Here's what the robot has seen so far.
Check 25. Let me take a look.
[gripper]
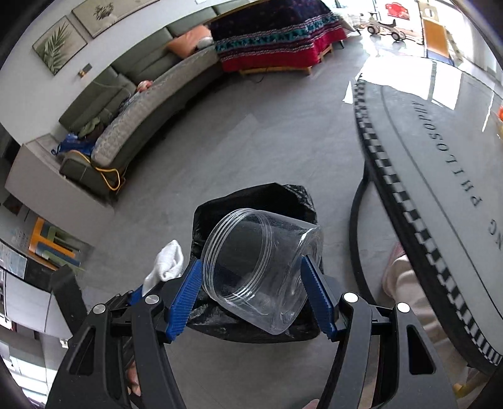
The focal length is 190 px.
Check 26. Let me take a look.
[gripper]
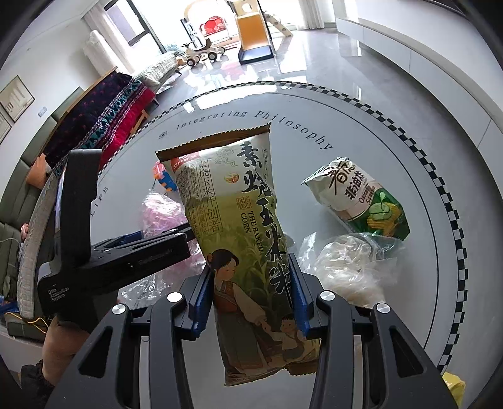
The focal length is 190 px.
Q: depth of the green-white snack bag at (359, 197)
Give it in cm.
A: About 13.9 centimetres
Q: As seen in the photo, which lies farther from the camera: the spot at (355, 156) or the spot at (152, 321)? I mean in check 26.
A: The spot at (355, 156)
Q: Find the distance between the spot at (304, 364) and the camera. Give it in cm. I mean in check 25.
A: About 41.4 centimetres
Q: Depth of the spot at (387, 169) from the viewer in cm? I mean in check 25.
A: About 17.6 centimetres
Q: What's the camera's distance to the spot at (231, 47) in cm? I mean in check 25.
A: About 113.3 centimetres
